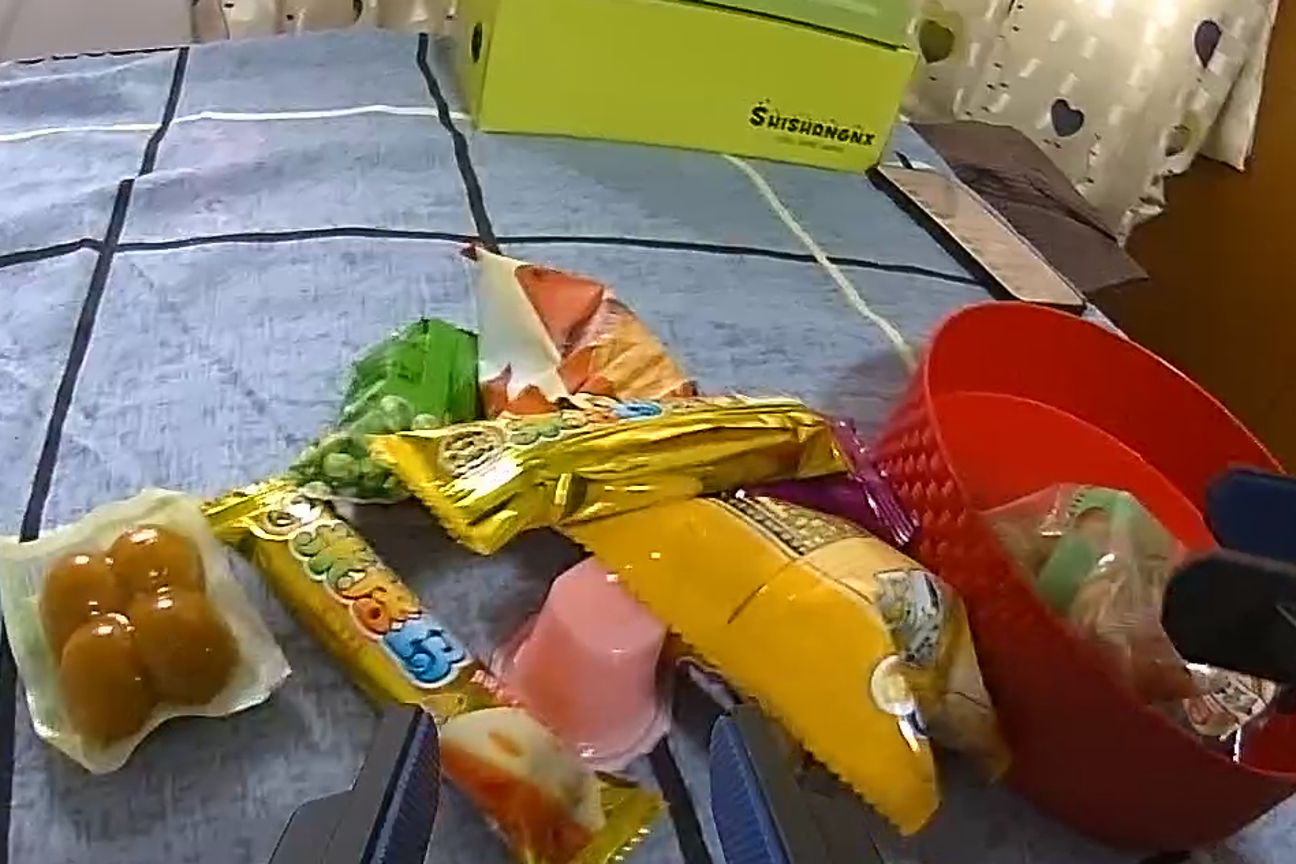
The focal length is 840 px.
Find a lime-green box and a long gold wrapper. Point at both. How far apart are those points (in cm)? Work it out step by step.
Lime-green box: at (560, 52), depth ≈ 40.5 cm
Long gold wrapper: at (590, 459), depth ≈ 17.3 cm
Difference across the image ≈ 23.9 cm
Depth difference = 40.5 - 17.3 = 23.2 cm
Total distance = sqrt(difference across the image^2 + depth difference^2) = sqrt(23.9^2 + 23.2^2) = 33.3 cm
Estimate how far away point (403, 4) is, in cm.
64.4
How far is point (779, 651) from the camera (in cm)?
16.8
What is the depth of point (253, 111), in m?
0.408
